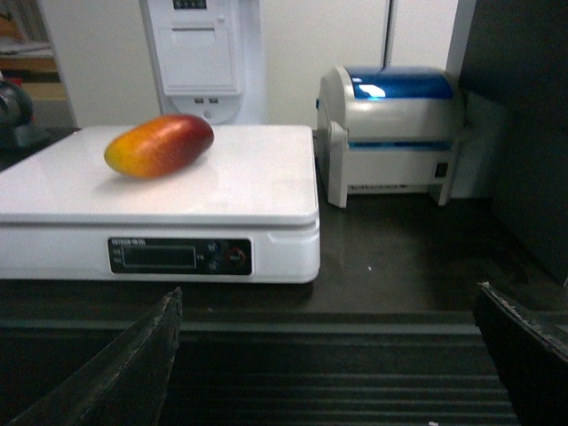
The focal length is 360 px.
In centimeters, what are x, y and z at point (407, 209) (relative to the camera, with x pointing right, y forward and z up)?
(16.9, 51.3, 1.7)

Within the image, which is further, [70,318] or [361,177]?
[361,177]

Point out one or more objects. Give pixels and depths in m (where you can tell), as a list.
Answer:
- dark red mango (161, 145): 0.358 m
- white scale (257, 191)

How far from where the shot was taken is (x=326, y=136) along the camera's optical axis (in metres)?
0.51

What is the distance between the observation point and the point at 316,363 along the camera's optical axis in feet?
1.22

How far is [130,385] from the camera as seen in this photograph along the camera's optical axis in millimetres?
75

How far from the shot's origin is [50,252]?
0.34m

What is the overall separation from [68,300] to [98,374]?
33.6 centimetres

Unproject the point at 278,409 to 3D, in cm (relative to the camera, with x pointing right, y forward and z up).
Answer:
(-1.3, 40.0, -21.2)

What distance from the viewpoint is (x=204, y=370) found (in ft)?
1.22

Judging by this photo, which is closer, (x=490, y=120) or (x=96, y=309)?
(x=96, y=309)

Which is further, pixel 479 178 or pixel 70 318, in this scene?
pixel 479 178

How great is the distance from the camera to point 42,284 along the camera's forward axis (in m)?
0.37

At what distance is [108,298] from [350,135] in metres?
0.33

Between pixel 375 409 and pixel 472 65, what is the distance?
0.42 metres

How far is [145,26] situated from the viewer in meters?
0.56

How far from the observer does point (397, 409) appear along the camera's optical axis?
1.334 feet

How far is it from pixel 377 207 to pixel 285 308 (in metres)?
0.24
